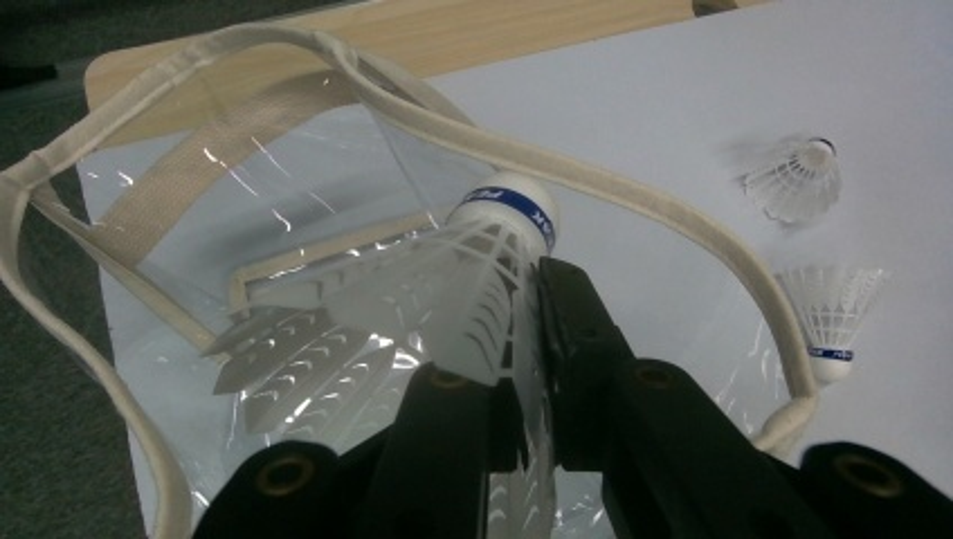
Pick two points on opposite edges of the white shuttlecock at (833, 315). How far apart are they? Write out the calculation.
Real span ≈ 7.9 cm
Edge pixels: (833, 268), (833, 380)
Span in the image = 380 - 268 = 112 px
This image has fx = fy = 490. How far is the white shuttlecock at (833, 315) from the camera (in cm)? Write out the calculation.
Depth = focal length × real span / span in the image = 490 × 7.9 / 112 = 34.6 cm
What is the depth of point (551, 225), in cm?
15.6
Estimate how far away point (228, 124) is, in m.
0.238
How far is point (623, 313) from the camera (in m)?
0.347
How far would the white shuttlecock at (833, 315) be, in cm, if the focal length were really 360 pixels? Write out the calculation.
Depth = focal length × real span / span in the image = 360 × 7.9 / 112 = 25.4 cm
